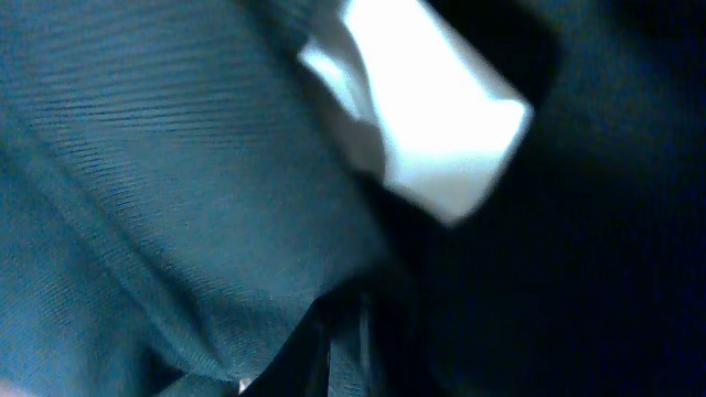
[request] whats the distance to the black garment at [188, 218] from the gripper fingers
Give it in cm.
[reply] 5.2 cm
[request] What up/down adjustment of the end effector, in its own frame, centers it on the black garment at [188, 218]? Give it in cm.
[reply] 2.5 cm up
